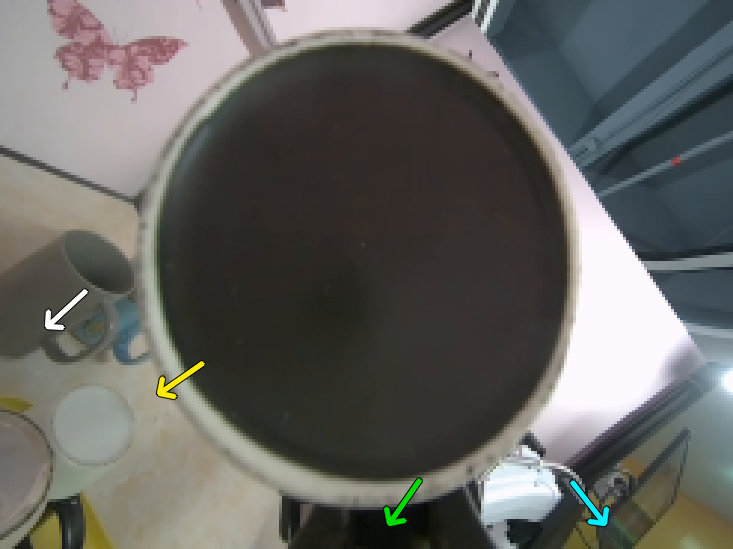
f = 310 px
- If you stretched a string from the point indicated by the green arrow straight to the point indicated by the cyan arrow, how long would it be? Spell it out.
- Twenty-seven inches
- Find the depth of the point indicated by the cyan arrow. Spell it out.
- Twenty inches
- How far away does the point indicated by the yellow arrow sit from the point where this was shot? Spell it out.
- Nineteen inches
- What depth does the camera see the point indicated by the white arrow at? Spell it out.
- Thirteen inches
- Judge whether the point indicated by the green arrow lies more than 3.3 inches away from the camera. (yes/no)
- No
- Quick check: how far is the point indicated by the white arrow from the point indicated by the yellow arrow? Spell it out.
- Eight inches
